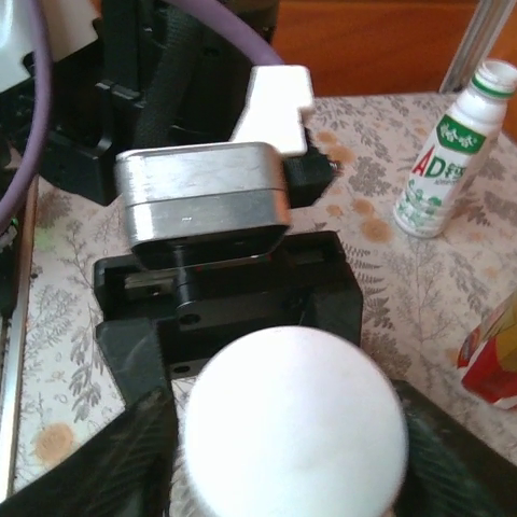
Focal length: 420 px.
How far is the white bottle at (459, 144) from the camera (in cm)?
42.2
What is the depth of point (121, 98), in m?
0.177
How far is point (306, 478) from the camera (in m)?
0.068
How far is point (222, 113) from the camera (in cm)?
18.1
